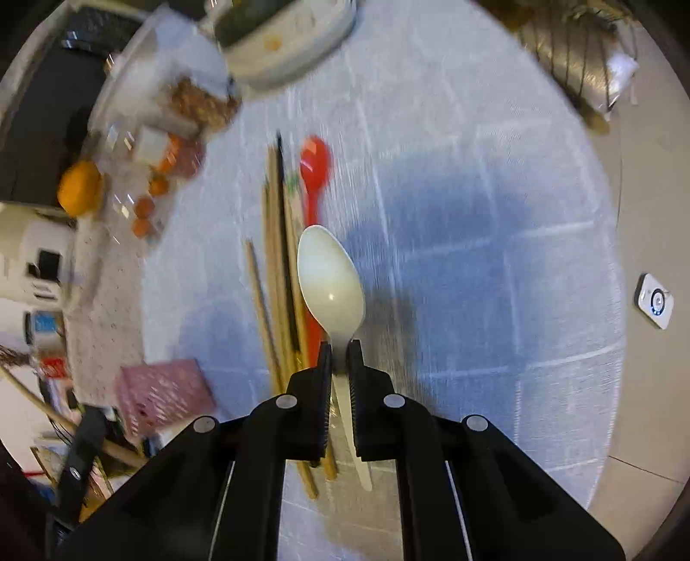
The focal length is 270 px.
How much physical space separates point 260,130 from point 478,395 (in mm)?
301

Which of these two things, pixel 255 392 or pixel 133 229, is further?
pixel 133 229

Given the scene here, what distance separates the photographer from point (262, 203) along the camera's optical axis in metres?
0.222

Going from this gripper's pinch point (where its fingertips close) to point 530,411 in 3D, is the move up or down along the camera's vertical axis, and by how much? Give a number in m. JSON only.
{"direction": "down", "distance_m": 0.036}

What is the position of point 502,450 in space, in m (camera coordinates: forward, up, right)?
(0.051, -0.044, 0.044)

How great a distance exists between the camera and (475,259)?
137mm

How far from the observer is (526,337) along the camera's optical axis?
0.118 metres

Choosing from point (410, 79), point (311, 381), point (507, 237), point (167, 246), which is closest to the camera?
point (311, 381)

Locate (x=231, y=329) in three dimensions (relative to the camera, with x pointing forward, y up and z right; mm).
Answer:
(239, -42, -104)

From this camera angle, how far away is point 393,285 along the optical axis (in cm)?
16.1

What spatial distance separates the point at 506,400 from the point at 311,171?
0.668ft

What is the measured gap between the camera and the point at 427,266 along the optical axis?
0.151m

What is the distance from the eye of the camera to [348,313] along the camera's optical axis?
12.1 centimetres

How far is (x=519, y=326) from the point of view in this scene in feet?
0.396

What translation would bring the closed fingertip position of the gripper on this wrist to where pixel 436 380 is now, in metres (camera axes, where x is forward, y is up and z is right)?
(0.014, -0.020, 0.056)

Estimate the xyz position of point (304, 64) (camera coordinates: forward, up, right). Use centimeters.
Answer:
(19.7, 22.2, -3.6)

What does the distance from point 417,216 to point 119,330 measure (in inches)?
29.87

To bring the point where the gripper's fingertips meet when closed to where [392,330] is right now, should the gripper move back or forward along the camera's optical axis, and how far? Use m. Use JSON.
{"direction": "forward", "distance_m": 0.031}

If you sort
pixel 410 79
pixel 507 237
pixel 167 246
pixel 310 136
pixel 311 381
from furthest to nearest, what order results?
pixel 167 246 → pixel 310 136 → pixel 410 79 → pixel 507 237 → pixel 311 381

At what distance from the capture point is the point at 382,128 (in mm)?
168

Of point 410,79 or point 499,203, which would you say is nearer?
point 499,203

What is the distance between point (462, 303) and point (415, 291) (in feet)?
0.097

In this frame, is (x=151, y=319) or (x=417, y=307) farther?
(x=151, y=319)

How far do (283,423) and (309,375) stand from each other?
0.093ft

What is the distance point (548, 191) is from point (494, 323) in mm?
85

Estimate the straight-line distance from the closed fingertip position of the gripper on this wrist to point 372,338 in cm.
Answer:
4.2

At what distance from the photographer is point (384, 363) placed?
0.161 meters
